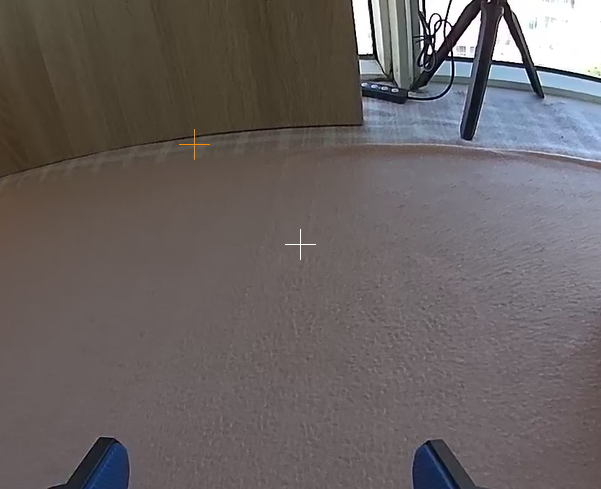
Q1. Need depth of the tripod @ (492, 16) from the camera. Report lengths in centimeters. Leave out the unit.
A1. 38.7

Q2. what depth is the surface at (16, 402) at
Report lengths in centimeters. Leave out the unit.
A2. 26.2

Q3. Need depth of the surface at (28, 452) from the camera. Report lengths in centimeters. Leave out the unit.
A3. 23.1

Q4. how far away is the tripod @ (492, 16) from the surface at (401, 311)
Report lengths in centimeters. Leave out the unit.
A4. 34.5

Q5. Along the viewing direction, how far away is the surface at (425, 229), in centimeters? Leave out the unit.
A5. 33.4

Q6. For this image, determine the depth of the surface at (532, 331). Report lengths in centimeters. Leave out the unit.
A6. 25.5

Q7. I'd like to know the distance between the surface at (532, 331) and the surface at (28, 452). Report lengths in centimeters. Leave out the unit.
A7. 35.8

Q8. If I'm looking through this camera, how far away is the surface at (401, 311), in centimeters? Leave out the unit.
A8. 28.0

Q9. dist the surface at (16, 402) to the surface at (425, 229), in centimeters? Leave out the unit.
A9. 34.9

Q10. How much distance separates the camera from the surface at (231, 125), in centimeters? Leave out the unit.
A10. 49.0

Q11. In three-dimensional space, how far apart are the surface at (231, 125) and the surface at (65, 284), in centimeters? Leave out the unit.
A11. 26.0

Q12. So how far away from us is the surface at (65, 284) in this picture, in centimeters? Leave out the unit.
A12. 34.8

